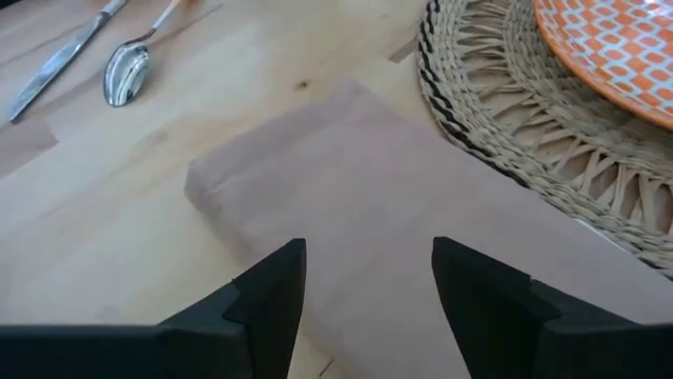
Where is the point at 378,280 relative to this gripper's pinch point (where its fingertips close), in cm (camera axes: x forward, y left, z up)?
(4.8, -0.8, -2.2)

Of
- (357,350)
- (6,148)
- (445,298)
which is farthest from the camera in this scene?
(6,148)

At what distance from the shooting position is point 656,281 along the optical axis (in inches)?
5.98

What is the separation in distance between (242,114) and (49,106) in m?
0.152

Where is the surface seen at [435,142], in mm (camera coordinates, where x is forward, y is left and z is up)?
(191, -54, 28)

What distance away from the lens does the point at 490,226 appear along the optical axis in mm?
167

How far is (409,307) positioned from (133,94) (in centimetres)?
24.5

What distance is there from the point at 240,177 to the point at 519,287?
144 millimetres

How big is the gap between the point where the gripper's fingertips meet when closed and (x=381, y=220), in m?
0.066

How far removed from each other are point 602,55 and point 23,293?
367 millimetres

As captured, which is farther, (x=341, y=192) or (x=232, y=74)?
(x=232, y=74)

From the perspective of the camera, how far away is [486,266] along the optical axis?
8.1cm

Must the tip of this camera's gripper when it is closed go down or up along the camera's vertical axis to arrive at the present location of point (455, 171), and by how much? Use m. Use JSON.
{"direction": "up", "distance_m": 0.030}

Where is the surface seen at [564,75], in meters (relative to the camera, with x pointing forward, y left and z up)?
(0.227, -0.152, 0.079)

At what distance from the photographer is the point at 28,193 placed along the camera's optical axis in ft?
0.692

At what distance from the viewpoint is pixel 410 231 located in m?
0.169

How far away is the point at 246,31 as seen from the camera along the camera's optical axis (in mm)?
286

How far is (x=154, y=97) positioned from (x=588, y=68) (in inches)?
11.52

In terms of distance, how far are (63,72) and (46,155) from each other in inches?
3.61

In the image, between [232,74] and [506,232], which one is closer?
[506,232]

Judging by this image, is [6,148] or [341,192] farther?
[6,148]

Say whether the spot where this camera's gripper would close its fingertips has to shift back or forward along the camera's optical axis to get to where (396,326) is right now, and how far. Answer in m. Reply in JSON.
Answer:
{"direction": "forward", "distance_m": 0.037}

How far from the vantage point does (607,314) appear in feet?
0.198

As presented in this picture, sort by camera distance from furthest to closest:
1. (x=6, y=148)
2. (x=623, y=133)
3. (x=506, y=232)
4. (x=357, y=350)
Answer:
1. (x=6, y=148)
2. (x=623, y=133)
3. (x=506, y=232)
4. (x=357, y=350)

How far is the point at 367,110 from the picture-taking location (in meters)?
0.212

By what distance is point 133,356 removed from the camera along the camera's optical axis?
35 millimetres

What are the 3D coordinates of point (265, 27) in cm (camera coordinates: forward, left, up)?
(28.7, 6.2, 13.9)
